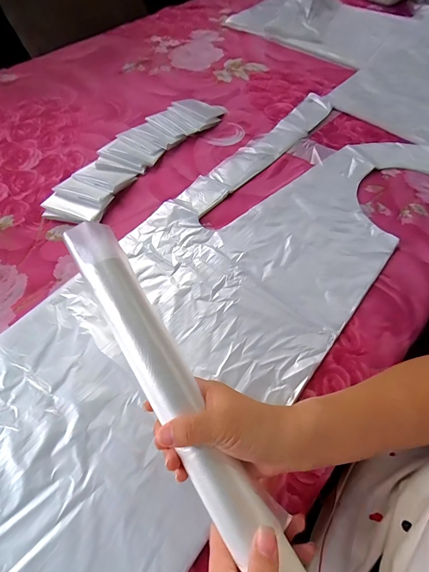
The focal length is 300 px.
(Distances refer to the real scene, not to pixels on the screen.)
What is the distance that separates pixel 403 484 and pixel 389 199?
39.3cm

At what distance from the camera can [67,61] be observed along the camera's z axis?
2.107ft

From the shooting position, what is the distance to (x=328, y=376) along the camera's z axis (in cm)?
34.3

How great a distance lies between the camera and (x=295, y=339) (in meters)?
0.360

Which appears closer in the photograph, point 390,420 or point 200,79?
point 390,420

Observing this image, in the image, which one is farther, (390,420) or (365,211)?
(365,211)

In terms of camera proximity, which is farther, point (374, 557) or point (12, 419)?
point (12, 419)

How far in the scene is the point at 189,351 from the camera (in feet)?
1.142

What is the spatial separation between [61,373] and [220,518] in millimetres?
217

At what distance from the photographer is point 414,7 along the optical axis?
0.806 metres

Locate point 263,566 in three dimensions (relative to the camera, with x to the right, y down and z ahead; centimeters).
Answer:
(3.0, 17.0, 18.3)

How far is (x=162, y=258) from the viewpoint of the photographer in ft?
1.356

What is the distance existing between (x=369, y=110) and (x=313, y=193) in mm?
262

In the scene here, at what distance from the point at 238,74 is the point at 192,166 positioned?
0.310 metres

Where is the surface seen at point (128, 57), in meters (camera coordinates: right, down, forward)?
(-0.190, -0.509, 0.671)

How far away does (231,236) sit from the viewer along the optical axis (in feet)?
1.421

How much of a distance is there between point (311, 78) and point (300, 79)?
0.077 feet

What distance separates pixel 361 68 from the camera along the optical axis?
2.160 ft

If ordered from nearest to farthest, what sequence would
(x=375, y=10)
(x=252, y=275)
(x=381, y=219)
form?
(x=252, y=275), (x=381, y=219), (x=375, y=10)

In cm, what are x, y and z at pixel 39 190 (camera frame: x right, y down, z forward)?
(-27.4, -15.0, 47.5)

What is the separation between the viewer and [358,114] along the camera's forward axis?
1.932ft

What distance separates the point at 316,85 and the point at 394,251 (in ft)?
1.442

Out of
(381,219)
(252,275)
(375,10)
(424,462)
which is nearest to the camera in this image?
(424,462)
